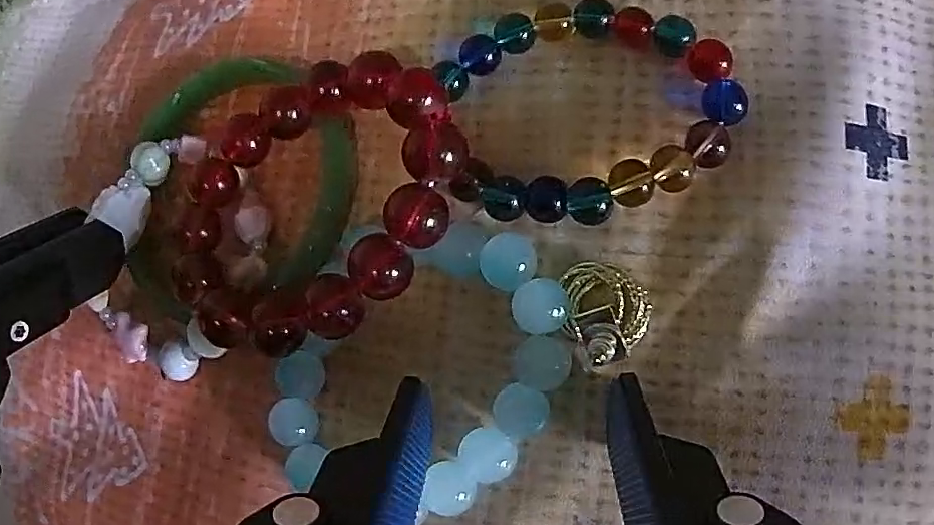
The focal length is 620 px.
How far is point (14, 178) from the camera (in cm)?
16.1
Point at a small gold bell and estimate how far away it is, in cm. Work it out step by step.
Pixel: (611, 311)
Endpoints: (570, 318), (650, 313)
Apparent size = sqrt((650 - 570)^2 + (318 - 313)^2) = 80 px
Physical size: about 1.6 cm
Depth = focal length * physical size / apparent size = 620 * 1.6 / 80 = 12.4 cm
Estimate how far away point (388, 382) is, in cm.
12.6
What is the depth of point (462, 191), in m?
0.131
